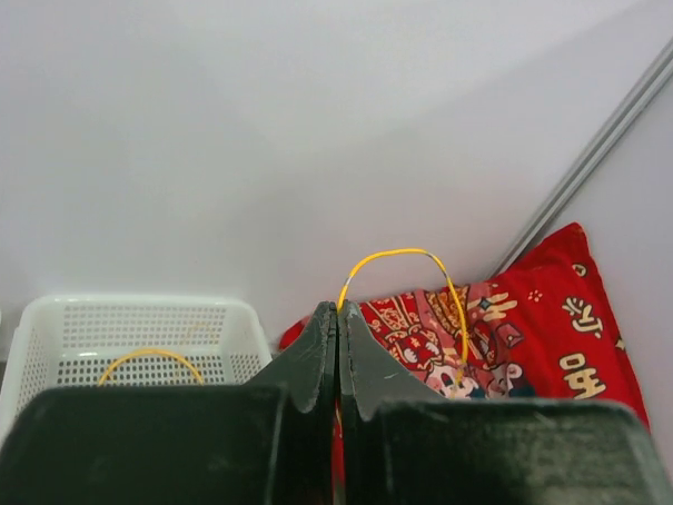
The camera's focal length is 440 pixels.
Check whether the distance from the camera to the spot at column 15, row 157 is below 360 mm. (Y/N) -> N.
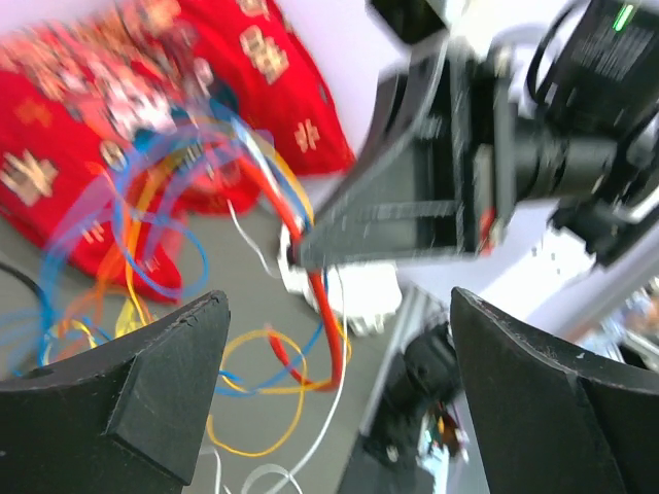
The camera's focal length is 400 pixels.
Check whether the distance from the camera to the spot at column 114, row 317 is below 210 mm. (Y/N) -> N.
